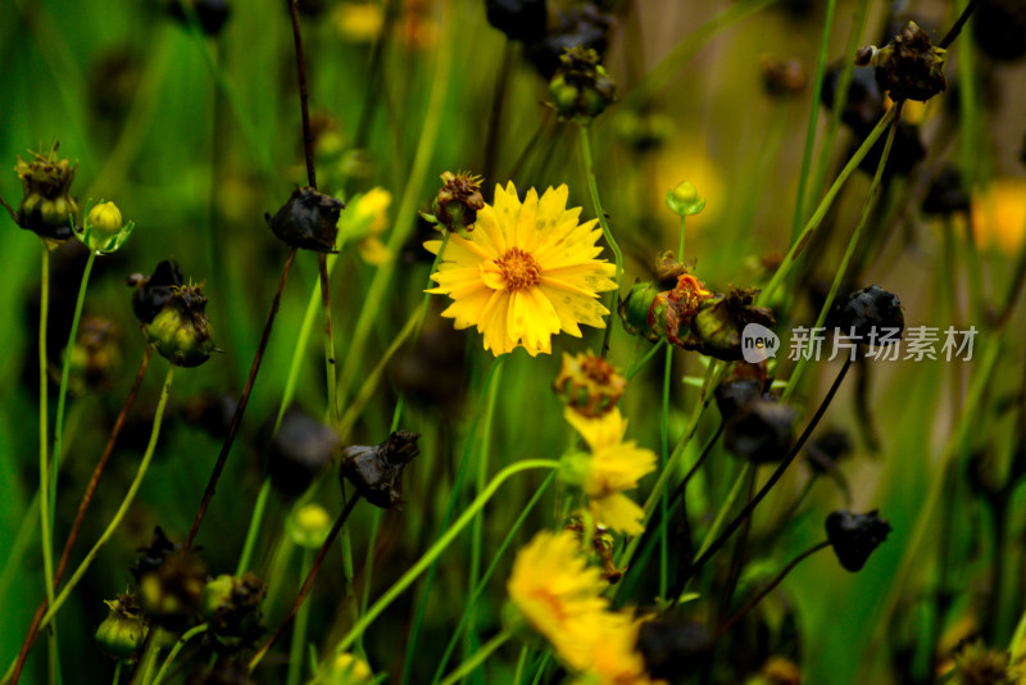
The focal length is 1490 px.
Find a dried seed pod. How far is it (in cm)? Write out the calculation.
Position in the image: (380, 468)
Endpoints: (358, 491), (413, 432)
Size in pixels = √((413 − 358)² + (491 − 432)²) = 81 px
True size ≈ 1.8 cm
Depth = focal length × true size ÷ size in pixels = 1490 × 1.8 ÷ 81 = 33.1 cm
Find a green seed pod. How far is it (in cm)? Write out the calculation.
Position in the image: (122, 629)
Endpoints: (119, 659), (126, 595)
Size in pixels = √((126 − 119)² + (659 − 595)²) = 64 px
True size ≈ 1.4 cm
Depth = focal length × true size ÷ size in pixels = 1490 × 1.4 ÷ 64 = 32.6 cm
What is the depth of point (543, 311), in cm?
37.4
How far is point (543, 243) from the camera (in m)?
0.369
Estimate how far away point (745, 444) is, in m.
0.326
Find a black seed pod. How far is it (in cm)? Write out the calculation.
Position in the image: (299, 452)
Endpoints: (281, 491), (314, 418)
Size in pixels = √((314 − 281)² + (491 − 418)²) = 80 px
True size ≈ 1.7 cm
Depth = focal length × true size ÷ size in pixels = 1490 × 1.7 ÷ 80 = 31.7 cm
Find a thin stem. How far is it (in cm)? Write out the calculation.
Position in the image: (241, 404)
Endpoints: (187, 548), (295, 250)
Size in pixels = √((295 − 187)² + (548 − 250)²) = 317 px
True size ≈ 7.2 cm
Depth = focal length × true size ÷ size in pixels = 1490 × 7.2 ÷ 317 = 33.8 cm
